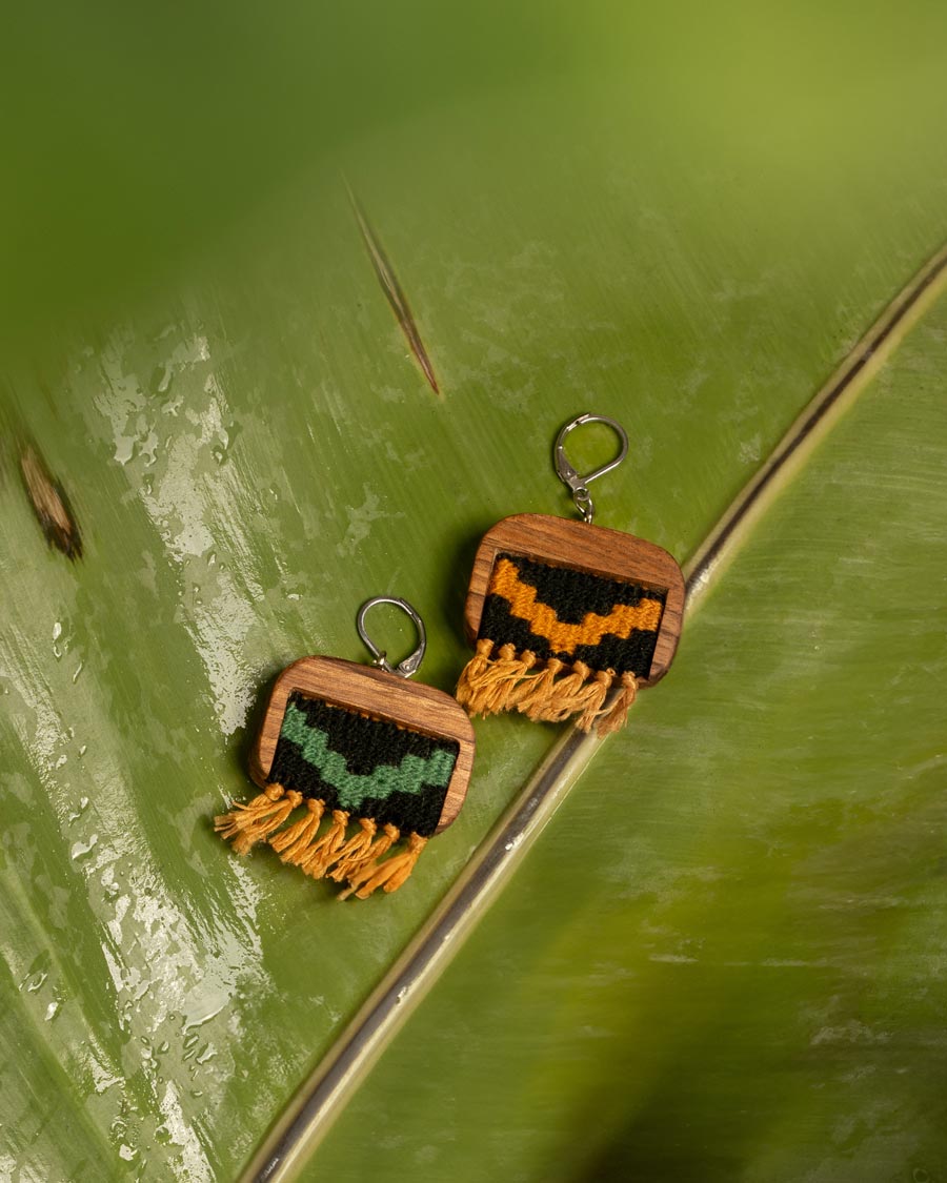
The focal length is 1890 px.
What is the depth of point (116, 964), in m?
0.291
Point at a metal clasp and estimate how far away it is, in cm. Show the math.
Location: (576, 475)
Edge pixels: (583, 519), (597, 415)
Apparent span = √((597 − 583)² + (519 − 415)²) = 105 px
Actual span ≈ 1.7 cm
Depth = focal length × actual span ÷ apparent span = 1890 × 1.7 ÷ 105 = 30.6 cm
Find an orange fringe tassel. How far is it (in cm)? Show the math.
Location: (325, 845)
Edge pixels: (217, 817), (410, 870)
Apparent span = √((410 − 217)² + (870 − 817)²) = 200 px
Actual span ≈ 3.1 cm
Depth = focal length × actual span ÷ apparent span = 1890 × 3.1 ÷ 200 = 29.3 cm
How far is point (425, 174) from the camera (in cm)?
32.4
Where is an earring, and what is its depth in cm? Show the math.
Location: (568, 612)
Edge pixels: (542, 718), (613, 420)
Apparent span = √((613 − 542)² + (718 − 420)²) = 306 px
Actual span ≈ 4.9 cm
Depth = focal length × actual span ÷ apparent span = 1890 × 4.9 ÷ 306 = 30.3 cm
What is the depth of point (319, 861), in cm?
29.2
